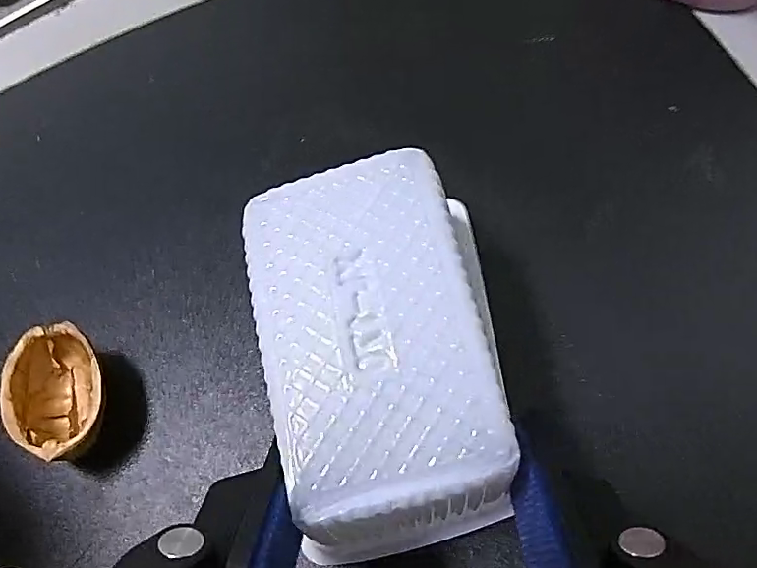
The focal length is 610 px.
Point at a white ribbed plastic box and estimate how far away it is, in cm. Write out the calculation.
Pixel: (365, 281)
Opposite edges: (266, 380), (491, 331)
Apparent size = √((491 - 266)² + (380 - 331)²) = 230 px
Physical size ≈ 4.0 cm
Distance = focal length × physical size / apparent size = 610 × 4.0 / 230 = 10.6 cm
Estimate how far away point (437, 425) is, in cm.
9.7
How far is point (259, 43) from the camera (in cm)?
20.5
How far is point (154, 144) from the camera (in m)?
0.188
